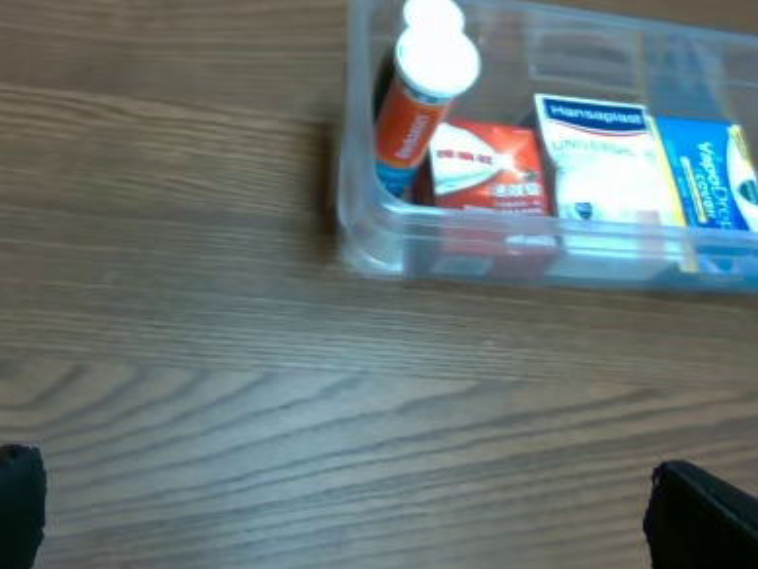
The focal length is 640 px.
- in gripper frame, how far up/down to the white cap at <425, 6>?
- The gripper should go 4.8 centimeters up.
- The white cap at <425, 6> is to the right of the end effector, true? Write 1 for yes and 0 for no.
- 1
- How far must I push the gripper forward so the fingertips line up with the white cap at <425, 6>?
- 24.6 centimeters ahead.
